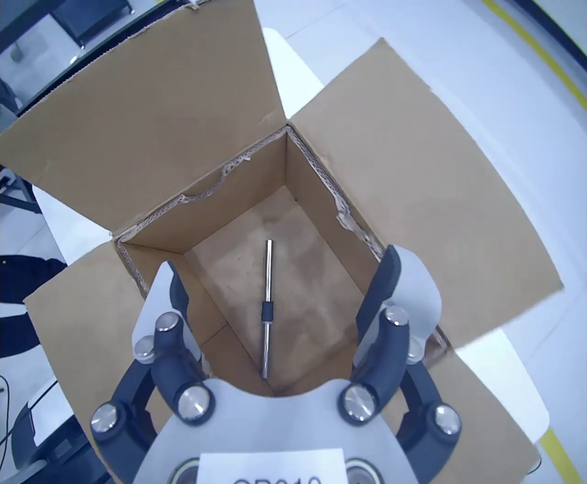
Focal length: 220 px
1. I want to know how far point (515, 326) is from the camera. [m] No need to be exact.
0.97 meters
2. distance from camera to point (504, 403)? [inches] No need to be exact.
14 inches
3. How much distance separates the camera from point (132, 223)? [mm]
242 millimeters
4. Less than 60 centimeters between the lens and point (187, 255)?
yes
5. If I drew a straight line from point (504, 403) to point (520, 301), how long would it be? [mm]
331 millimeters
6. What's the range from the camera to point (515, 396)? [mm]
365 millimeters
